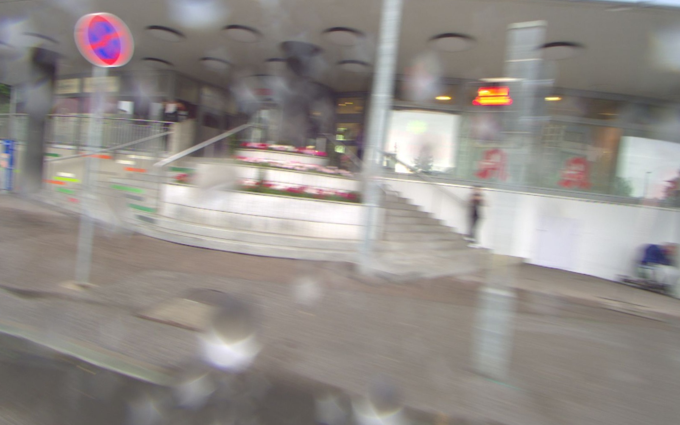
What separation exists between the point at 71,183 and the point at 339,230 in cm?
1070

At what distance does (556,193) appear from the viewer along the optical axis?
42.1 ft

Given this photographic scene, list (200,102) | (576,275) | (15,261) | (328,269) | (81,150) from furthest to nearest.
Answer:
(200,102) → (81,150) → (576,275) → (328,269) → (15,261)

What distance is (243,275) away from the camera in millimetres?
6486

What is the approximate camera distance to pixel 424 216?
40.7ft

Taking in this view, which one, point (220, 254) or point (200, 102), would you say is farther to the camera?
point (200, 102)

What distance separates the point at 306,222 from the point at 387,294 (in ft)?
8.24

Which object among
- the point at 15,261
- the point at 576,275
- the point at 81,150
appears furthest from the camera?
the point at 81,150

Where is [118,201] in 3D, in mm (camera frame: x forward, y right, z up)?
(10768, -5832, 282)

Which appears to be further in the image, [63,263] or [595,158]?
[595,158]

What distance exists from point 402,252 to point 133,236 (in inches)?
222

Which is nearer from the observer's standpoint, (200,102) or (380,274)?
(380,274)

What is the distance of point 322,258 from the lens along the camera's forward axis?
788 cm

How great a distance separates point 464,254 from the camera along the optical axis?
11.4 metres

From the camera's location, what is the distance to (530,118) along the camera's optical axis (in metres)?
3.91

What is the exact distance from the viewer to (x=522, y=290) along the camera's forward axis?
8484 mm

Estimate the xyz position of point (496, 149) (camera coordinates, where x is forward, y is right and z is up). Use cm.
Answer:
(398, 146, 56)

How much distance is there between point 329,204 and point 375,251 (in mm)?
1386

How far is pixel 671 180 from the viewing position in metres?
13.2

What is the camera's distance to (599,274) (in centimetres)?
1300

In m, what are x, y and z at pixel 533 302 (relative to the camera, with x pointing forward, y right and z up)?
(7.53, 3.41, -1.53)

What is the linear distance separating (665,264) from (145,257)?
13.7 m

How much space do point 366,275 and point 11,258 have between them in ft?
17.9
